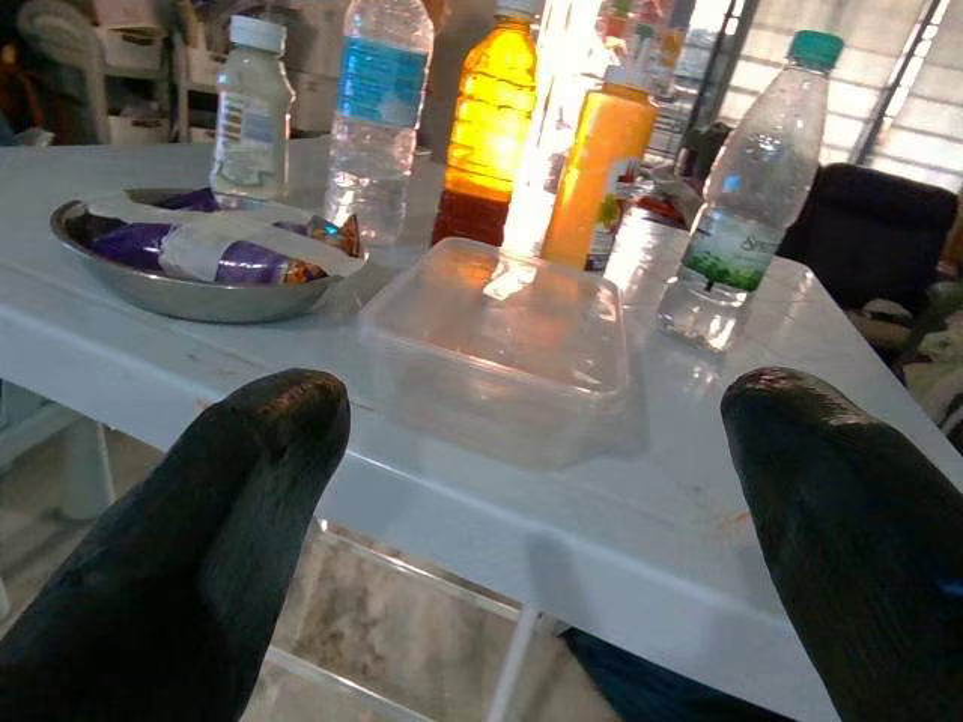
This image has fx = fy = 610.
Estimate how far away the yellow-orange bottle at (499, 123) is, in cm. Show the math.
Physical size ≈ 5.5 cm
Opposite edges: (456, 116), (528, 129)
Size in the image = sqrt((528 - 456)^2 + (129 - 116)^2) = 73 px
Depth = focal length * physical size / size in the image = 610 * 5.5 / 73 = 46.0 cm
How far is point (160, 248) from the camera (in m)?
0.326
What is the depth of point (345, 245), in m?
0.380
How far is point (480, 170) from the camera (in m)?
0.458
